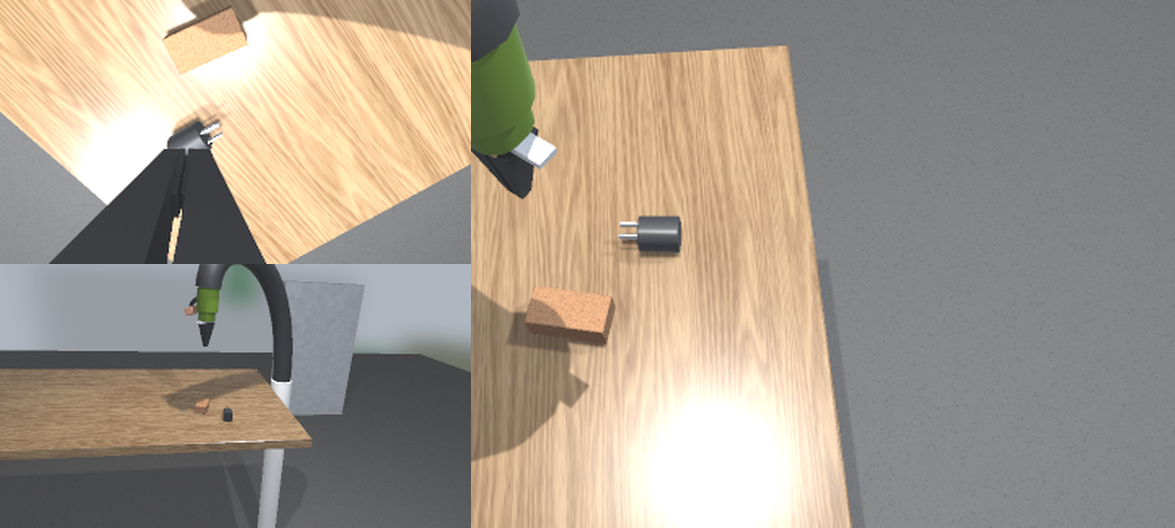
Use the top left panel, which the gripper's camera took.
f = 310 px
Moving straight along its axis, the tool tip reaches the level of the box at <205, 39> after 19.2 centimetres.
